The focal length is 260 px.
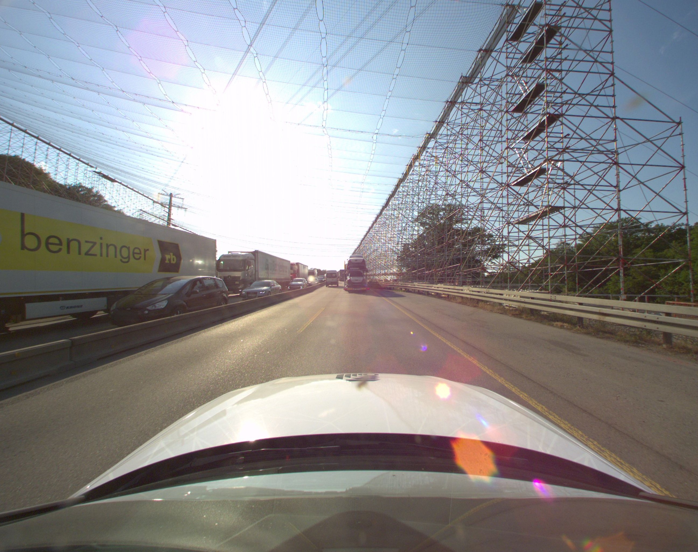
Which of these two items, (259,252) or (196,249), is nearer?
(196,249)

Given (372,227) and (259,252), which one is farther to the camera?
(372,227)

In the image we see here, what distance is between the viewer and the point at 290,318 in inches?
381

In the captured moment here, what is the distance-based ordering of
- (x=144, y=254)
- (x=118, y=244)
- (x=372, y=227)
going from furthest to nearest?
(x=372, y=227) → (x=144, y=254) → (x=118, y=244)

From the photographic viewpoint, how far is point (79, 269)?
8282 mm

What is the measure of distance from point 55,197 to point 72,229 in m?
0.96

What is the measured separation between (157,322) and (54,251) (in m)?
4.34

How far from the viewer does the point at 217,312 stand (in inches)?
372

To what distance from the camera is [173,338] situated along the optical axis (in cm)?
689

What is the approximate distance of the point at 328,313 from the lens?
36.5ft

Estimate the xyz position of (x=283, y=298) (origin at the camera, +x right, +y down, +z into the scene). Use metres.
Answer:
(-4.91, 1.63, 18.20)

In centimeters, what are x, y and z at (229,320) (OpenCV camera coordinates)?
(-466, 168, 975)

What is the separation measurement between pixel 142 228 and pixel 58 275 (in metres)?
3.62

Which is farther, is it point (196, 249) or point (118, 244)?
point (196, 249)

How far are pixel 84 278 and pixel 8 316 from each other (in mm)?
1892

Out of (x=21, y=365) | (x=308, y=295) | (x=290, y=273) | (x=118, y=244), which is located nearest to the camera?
(x=21, y=365)

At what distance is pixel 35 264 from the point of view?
23.4 feet

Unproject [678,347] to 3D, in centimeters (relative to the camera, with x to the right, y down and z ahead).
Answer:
(639, 141, 515)

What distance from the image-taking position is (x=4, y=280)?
6494 millimetres

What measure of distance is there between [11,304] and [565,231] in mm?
21114

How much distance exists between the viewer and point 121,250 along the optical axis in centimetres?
977

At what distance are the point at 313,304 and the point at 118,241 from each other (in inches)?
345

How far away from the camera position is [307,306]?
13.7 metres
